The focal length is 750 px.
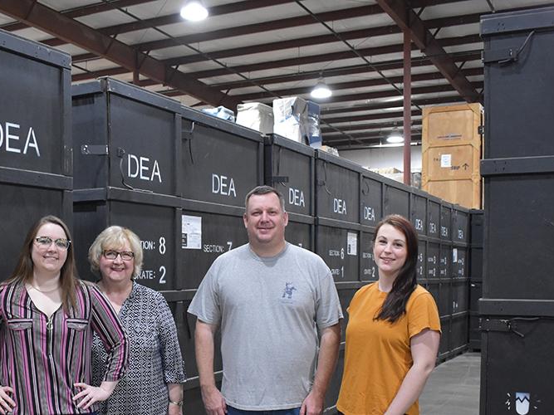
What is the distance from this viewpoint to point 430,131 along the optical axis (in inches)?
473

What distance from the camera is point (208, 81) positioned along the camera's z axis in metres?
16.5

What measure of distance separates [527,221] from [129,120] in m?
2.19

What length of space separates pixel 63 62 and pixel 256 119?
103 inches

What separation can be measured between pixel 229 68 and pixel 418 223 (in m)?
6.74

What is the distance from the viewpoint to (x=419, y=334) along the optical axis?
123 inches

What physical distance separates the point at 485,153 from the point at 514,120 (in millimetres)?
182

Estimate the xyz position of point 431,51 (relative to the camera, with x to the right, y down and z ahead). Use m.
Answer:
(2.69, -2.74, 13.44)

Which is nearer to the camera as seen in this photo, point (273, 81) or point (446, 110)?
point (446, 110)

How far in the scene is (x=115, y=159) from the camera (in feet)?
13.5

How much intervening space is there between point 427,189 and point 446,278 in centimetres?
146

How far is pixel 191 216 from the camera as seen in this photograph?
483 cm

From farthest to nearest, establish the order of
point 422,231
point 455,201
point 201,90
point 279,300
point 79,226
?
point 201,90, point 455,201, point 422,231, point 79,226, point 279,300

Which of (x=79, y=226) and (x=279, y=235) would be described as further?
(x=79, y=226)

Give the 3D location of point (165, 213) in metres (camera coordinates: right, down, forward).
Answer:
(-0.68, 0.04, 4.56)

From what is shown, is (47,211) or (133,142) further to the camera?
(133,142)

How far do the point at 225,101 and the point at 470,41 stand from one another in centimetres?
570

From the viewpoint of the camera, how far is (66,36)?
11347 millimetres

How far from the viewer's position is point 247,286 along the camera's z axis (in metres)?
3.42

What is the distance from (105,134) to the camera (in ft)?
13.3

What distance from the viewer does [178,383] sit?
3.58 metres

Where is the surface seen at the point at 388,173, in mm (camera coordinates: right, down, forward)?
(2001, -624, 13805)

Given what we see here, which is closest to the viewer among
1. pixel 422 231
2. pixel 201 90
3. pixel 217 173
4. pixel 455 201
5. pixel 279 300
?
pixel 279 300
